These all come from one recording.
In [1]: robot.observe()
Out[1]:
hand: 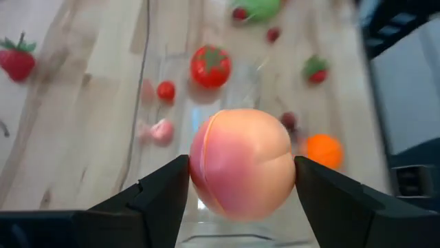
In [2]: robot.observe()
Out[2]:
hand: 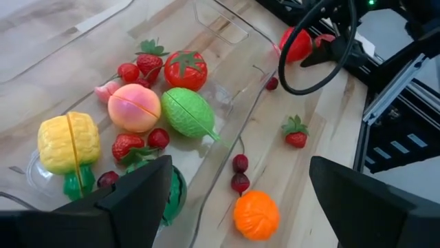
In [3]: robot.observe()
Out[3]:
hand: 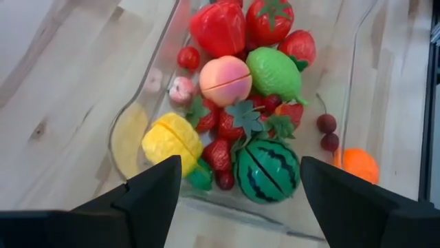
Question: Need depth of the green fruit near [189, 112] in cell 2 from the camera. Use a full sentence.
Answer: By my estimate, the green fruit near [189, 112] in cell 2 is 9.6 in from the camera.

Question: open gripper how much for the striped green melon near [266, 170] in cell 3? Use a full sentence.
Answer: The breadth of the striped green melon near [266, 170] in cell 3 is about 2.2 in.

